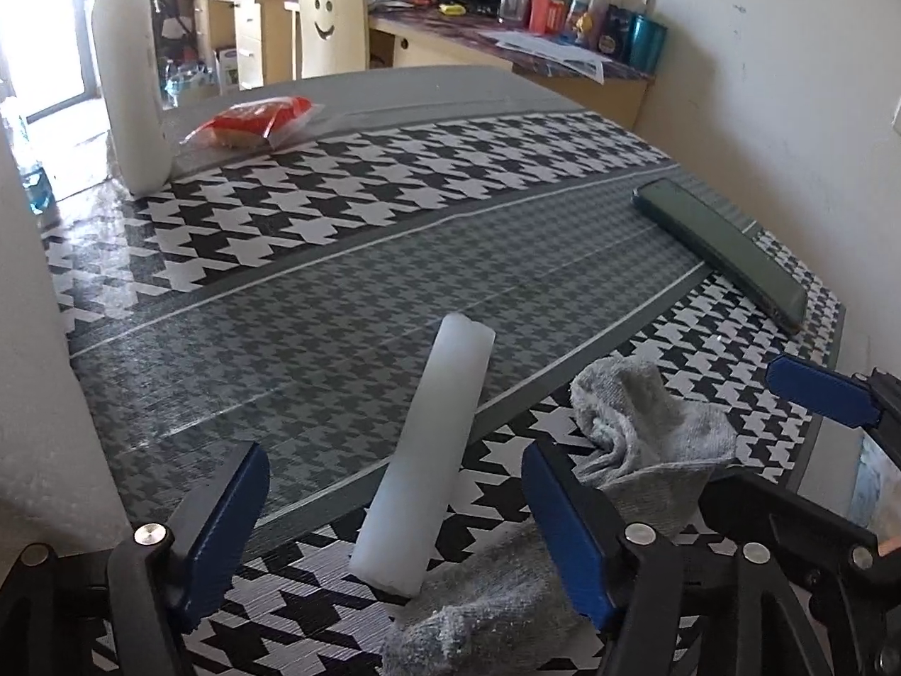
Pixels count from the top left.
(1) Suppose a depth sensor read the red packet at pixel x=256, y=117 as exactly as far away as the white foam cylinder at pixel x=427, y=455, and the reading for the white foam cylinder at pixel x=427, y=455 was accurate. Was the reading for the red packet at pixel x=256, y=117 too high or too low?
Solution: too low
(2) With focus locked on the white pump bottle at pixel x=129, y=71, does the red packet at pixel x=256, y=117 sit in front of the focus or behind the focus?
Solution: behind the focus
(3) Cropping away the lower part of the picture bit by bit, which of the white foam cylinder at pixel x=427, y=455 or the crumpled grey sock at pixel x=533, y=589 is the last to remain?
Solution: the white foam cylinder
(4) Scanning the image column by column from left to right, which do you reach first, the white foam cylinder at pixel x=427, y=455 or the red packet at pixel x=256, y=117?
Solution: the red packet
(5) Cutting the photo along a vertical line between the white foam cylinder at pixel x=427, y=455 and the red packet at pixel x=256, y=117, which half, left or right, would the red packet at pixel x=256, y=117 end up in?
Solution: left
